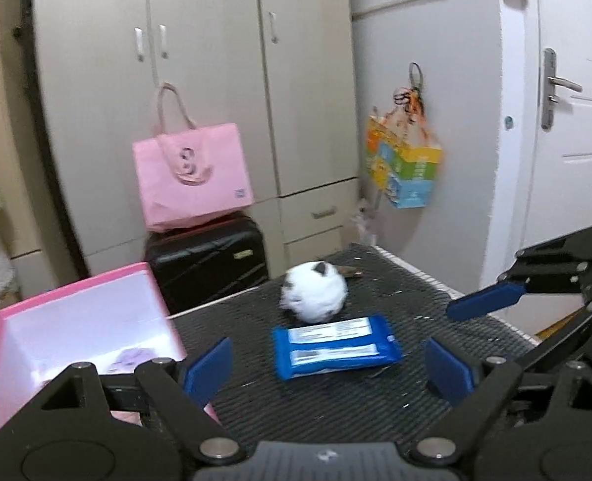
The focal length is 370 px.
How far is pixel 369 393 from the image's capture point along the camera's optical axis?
1.133 feet

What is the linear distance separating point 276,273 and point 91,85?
3.084ft

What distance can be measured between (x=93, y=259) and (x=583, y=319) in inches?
47.92

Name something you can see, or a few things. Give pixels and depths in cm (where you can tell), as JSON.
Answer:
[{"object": "pale purple plush", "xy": [132, 362]}, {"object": "round white plush", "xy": [315, 292], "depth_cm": 42.8}, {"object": "blue pack", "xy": [335, 352], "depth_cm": 37.8}]

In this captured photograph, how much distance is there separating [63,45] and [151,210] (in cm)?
57.5

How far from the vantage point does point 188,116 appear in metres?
1.049

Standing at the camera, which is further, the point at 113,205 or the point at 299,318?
the point at 113,205

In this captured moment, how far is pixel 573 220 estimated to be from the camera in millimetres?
971

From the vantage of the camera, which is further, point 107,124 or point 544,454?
point 107,124

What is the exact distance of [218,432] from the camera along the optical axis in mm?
66

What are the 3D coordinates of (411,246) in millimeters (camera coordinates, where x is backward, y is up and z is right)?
(-1238, -20, 400)

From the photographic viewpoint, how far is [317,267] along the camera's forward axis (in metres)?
0.441

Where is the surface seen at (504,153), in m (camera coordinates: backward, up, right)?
(-0.784, 0.219, 0.503)

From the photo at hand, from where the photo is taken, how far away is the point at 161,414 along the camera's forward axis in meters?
0.071

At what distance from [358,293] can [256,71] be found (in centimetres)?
88.1

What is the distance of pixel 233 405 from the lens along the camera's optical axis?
34.7 centimetres

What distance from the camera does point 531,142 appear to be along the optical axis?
79.5 cm

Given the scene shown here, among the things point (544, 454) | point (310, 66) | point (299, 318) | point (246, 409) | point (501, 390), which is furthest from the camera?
point (310, 66)
